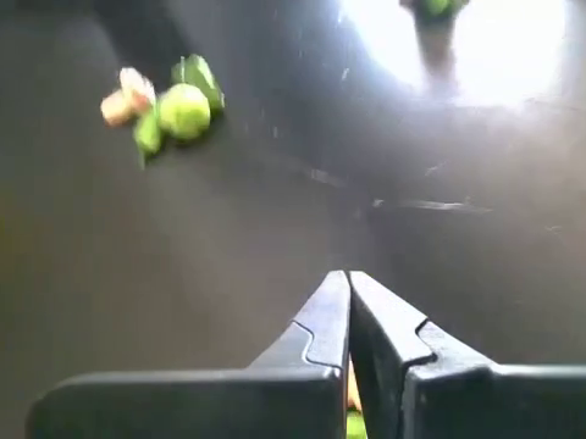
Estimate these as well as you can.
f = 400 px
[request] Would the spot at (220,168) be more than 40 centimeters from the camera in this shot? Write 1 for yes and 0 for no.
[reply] 0
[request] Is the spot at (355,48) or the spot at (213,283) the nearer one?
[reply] The spot at (213,283) is closest.
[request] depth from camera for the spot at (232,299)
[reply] Close to 19.1 centimeters.
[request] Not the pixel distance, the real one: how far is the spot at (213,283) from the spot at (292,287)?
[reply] About 3.9 centimeters apart.
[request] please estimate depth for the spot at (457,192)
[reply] Looks like 21.2 centimeters.
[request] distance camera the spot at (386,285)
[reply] The spot at (386,285) sits about 18.6 centimeters away.
